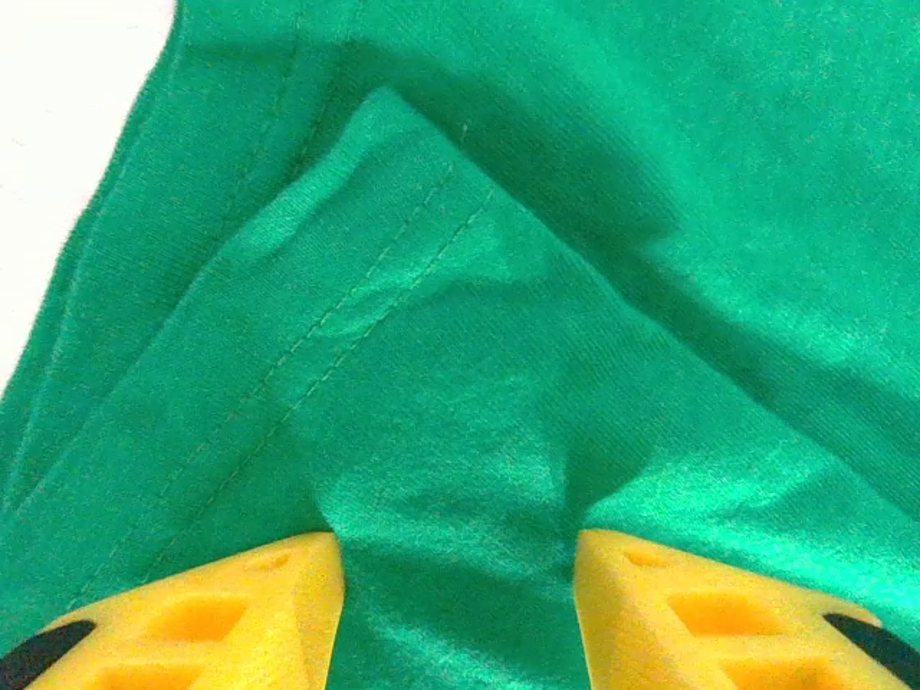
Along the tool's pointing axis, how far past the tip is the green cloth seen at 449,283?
about 1.2 cm

